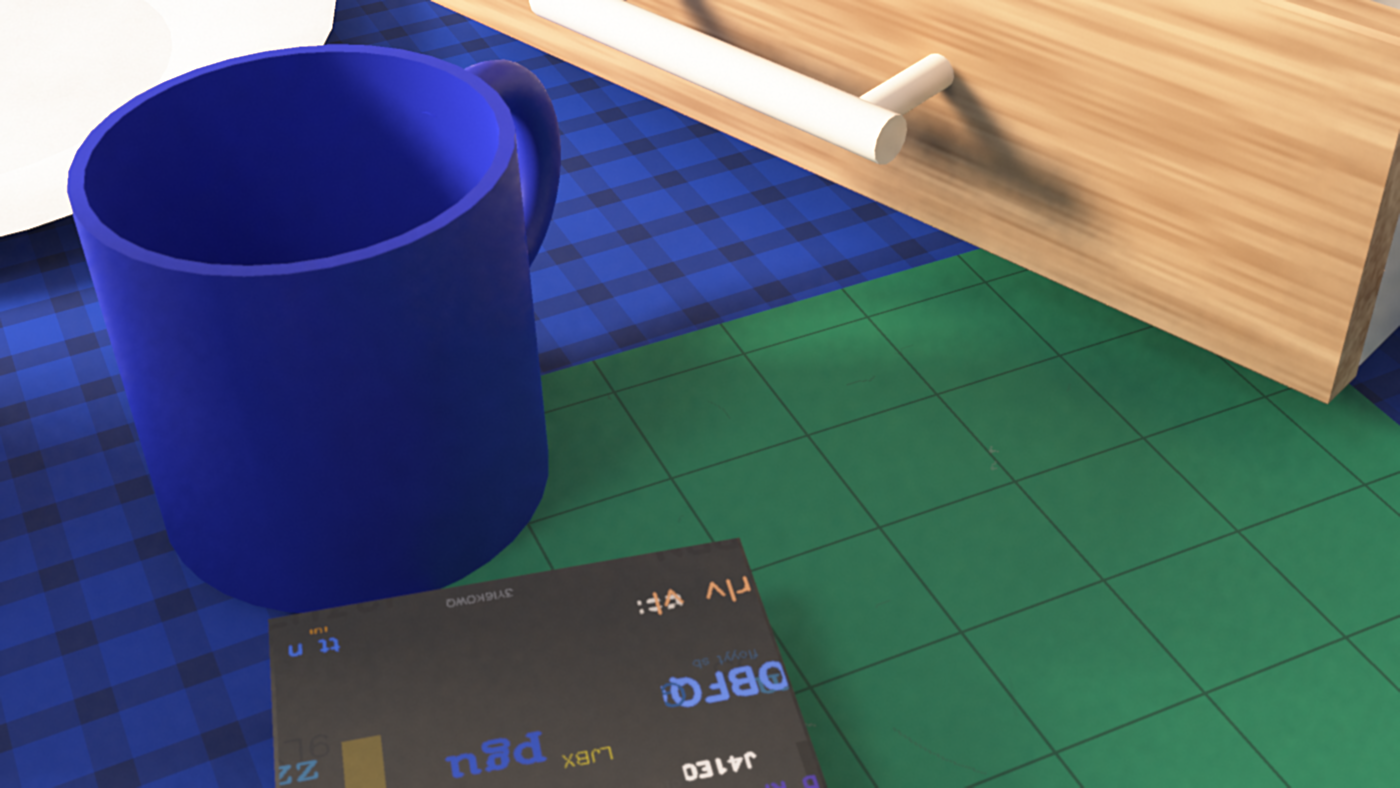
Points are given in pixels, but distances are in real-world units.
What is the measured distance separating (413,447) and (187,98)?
8.7 centimetres

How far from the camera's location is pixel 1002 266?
42.9 centimetres

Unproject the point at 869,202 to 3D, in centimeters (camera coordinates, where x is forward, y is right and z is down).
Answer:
(45.4, 4.4, -5.0)

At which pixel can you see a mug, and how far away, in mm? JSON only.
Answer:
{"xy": [339, 361], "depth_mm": 305}

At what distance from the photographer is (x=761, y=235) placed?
1.454 ft

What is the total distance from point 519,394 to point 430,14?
237 mm

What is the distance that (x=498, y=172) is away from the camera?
1.034 feet

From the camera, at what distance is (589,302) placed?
0.422 metres

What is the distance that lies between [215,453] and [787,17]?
17.2 cm

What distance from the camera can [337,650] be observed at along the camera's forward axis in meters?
0.301

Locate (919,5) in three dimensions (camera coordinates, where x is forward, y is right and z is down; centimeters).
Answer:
(37.9, 4.7, -8.4)

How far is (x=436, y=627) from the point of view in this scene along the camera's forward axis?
0.305m

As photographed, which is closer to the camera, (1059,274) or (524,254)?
(524,254)

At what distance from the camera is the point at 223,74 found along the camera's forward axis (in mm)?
349

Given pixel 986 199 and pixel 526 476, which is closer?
pixel 526 476

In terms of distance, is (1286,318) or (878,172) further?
(878,172)

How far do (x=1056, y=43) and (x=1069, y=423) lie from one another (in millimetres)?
82

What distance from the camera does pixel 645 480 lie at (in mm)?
371
